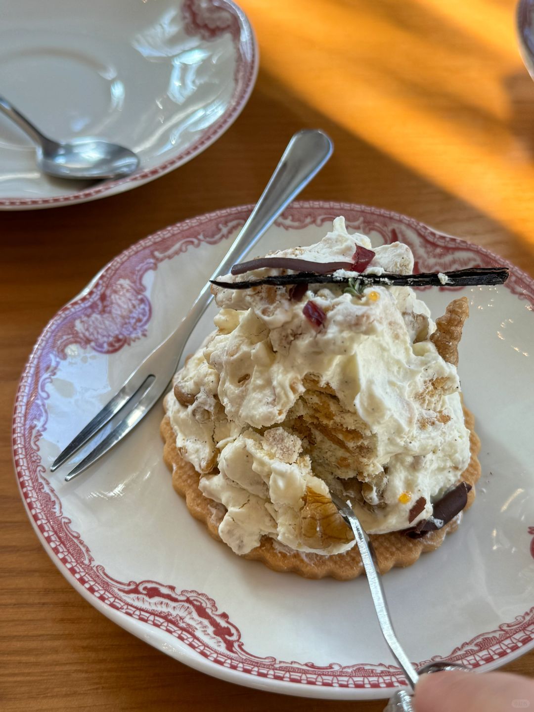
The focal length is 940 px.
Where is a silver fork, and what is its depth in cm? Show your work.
Pixel: (172, 346)
Edges: (67, 480), (323, 135)
Span in pixels = sqrt((323 - 67)^2 + (480 - 135)^2) = 430 px
True span ≈ 12.4 cm
Depth = focal length * true span / span in pixels = 940 * 12.4 / 430 = 27.1 cm
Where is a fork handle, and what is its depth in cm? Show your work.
Pixel: (270, 204)
Edges: (180, 331), (323, 132)
Span in pixels = sqrt((323 - 180)^2 + (331 - 132)^2) = 245 px
True span ≈ 7.6 cm
Depth = focal length * true span / span in pixels = 940 * 7.6 / 245 = 29.2 cm
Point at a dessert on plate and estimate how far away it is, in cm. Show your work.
Pixel: (324, 411)
Edges: (315, 576), (335, 220)
Span in pixels = sqrt((335 - 315)^2 + (576 - 220)^2) = 357 px
True span ≈ 8.5 cm
Depth = focal length * true span / span in pixels = 940 * 8.5 / 357 = 22.4 cm
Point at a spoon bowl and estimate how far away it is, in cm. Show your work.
Pixel: (87, 159)
Edges: (37, 157), (138, 161)
Span in pixels = sqrt((138 - 37)^2 + (161 - 157)^2) = 101 px
True span ≈ 3.4 cm
Depth = focal length * true span / span in pixels = 940 * 3.4 / 101 = 31.6 cm
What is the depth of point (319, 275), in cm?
20.9
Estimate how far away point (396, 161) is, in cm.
34.4
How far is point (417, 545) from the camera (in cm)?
23.0
